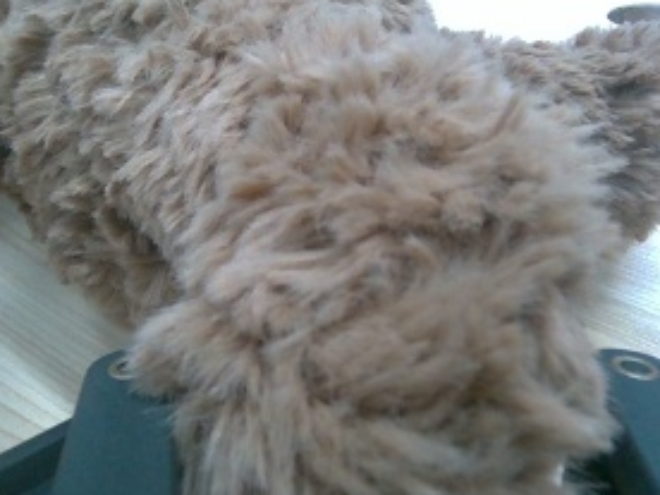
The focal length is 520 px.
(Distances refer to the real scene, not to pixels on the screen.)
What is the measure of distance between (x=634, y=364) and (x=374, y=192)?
47mm

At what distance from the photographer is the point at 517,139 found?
0.238ft

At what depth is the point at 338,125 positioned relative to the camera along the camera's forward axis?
7.6cm

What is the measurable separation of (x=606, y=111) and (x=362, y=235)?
104 mm

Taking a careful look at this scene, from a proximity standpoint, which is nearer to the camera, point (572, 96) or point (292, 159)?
point (292, 159)

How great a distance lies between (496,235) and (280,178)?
30mm

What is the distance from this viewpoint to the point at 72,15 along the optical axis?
0.110 metres

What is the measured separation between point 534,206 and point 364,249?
0.023m

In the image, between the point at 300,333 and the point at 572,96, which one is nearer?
the point at 300,333

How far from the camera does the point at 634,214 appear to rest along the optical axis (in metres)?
0.163

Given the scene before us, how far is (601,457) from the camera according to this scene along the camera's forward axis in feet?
0.218

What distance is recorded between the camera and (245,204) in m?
0.073

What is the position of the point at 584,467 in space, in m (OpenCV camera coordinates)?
(0.032, 0.028, 0.066)

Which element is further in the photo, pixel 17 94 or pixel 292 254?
pixel 17 94

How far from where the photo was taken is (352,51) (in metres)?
0.083

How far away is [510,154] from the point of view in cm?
7.1

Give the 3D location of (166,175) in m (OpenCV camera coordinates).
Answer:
(-0.027, -0.012, 0.084)

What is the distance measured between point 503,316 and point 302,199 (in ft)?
0.098

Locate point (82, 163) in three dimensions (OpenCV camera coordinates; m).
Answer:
(-0.051, -0.017, 0.105)

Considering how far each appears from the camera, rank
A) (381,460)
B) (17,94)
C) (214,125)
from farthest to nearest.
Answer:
(17,94), (214,125), (381,460)

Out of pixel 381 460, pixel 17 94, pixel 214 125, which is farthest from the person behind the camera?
pixel 17 94

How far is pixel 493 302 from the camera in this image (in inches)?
2.56
